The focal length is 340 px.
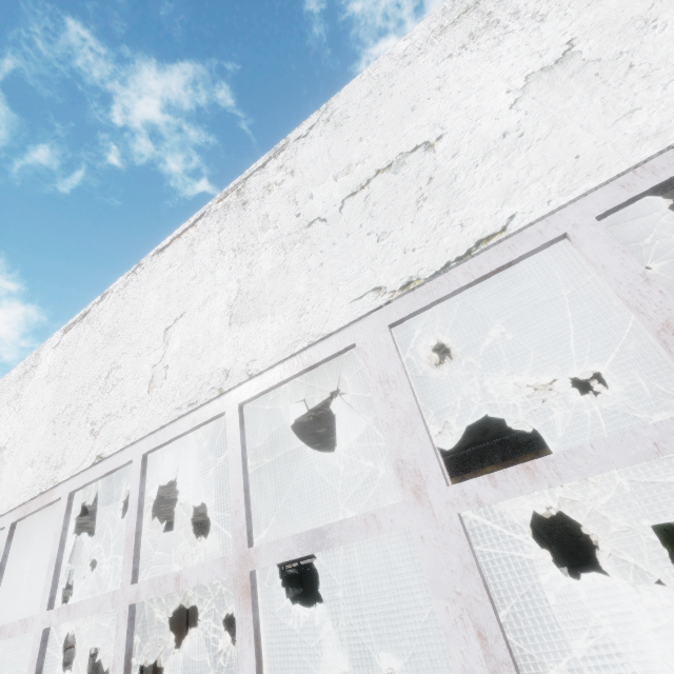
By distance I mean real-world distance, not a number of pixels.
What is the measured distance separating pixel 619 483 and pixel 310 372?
1845 centimetres

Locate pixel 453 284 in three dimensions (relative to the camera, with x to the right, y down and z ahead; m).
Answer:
(0.75, -0.33, 2.16)

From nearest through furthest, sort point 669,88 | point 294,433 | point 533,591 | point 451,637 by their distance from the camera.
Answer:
point 451,637 < point 669,88 < point 533,591 < point 294,433

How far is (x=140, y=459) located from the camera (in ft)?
10.7

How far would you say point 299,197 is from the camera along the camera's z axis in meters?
3.37

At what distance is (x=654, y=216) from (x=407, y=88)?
469 cm

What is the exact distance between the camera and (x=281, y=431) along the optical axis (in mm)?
9391

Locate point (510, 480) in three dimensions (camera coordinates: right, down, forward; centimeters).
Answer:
(84, 69, 163)

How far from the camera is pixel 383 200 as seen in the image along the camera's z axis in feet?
8.93

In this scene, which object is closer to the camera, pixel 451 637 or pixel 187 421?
pixel 451 637

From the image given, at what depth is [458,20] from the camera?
3.05m

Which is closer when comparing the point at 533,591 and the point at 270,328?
the point at 270,328

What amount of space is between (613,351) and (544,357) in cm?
270

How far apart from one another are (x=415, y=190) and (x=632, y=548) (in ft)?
61.7

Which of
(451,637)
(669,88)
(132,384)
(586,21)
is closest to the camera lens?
(451,637)

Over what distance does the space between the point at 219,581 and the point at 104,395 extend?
410 inches

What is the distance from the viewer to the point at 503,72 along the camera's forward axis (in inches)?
100

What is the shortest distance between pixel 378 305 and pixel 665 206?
217 inches

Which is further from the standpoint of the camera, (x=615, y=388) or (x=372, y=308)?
(x=615, y=388)

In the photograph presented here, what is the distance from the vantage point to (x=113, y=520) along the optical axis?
543 inches

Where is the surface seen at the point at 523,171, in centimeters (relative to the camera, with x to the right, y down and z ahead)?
(119, -106, 215)

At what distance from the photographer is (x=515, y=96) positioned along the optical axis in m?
2.40

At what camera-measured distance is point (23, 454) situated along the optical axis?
4641mm
